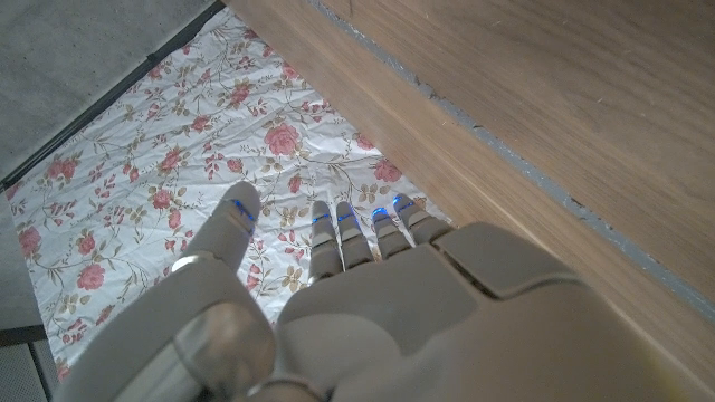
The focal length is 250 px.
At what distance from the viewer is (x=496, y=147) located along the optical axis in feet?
0.864

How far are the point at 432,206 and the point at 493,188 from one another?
0.650 ft

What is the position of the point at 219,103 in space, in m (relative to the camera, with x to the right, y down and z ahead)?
(-0.357, -0.257, 0.675)

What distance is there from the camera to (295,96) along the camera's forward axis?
2.107 feet

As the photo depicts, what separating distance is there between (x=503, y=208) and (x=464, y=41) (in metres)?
0.206

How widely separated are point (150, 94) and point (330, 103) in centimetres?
56.6

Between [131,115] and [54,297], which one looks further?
[131,115]

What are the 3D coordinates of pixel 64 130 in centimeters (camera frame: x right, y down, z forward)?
(-86.3, -21.2, 75.2)

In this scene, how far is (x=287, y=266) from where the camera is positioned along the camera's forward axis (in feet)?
1.684

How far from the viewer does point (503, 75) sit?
0.202 meters

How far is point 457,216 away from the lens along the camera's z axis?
46.6 centimetres

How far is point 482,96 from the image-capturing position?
0.763 feet

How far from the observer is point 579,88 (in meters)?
0.166

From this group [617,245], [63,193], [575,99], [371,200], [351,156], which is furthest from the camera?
[63,193]

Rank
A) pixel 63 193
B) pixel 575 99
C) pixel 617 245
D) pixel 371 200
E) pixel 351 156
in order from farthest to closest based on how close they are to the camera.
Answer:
pixel 63 193 → pixel 351 156 → pixel 371 200 → pixel 617 245 → pixel 575 99

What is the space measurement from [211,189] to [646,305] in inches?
29.03

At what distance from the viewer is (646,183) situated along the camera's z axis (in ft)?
0.569

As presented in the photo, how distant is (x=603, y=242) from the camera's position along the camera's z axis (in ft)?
0.780

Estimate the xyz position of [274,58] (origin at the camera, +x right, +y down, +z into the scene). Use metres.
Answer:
(-0.212, -0.372, 0.683)

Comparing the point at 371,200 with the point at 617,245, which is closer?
the point at 617,245

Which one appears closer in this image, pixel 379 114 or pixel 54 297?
pixel 379 114

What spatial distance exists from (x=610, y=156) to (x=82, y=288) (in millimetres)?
940

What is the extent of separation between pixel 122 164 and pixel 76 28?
356 millimetres
